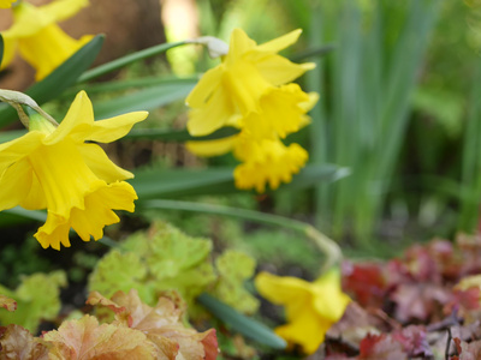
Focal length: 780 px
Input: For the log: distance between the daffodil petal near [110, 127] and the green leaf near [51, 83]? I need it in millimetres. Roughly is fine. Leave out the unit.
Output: 93
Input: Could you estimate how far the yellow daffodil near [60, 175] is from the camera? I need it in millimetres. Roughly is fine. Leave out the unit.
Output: 330
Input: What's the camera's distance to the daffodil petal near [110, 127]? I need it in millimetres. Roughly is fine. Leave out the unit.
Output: 322
